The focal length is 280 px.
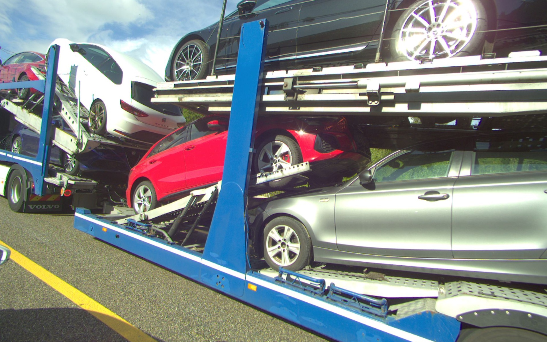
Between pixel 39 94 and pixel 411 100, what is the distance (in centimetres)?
758

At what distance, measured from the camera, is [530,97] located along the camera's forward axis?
2018 millimetres

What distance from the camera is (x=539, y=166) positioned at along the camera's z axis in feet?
6.61

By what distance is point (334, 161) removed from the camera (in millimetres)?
3039

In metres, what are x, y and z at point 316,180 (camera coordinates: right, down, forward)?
(0.48, 0.03, 3.25)

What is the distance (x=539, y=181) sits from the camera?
214 cm

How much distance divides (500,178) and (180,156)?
3868 mm

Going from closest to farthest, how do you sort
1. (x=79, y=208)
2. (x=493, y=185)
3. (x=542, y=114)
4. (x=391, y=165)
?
(x=542, y=114) < (x=493, y=185) < (x=391, y=165) < (x=79, y=208)

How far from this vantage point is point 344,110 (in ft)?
8.90

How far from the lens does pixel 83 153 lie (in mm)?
5153

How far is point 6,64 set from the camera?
8441 mm

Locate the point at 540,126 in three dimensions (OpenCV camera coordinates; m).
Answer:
(2.07, -0.39, 2.19)

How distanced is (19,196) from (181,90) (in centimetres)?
540

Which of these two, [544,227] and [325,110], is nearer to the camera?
[544,227]

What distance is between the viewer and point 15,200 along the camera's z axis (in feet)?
20.7

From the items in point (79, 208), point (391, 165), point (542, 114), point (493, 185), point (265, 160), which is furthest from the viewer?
point (79, 208)

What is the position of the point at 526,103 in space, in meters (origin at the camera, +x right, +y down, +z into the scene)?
(1.80, -0.52, 2.02)

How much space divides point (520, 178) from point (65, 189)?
715cm

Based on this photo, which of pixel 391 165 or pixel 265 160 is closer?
pixel 391 165

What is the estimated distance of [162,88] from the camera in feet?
13.3

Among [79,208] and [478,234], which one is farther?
[79,208]

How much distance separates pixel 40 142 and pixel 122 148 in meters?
2.43

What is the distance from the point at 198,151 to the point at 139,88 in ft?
7.46
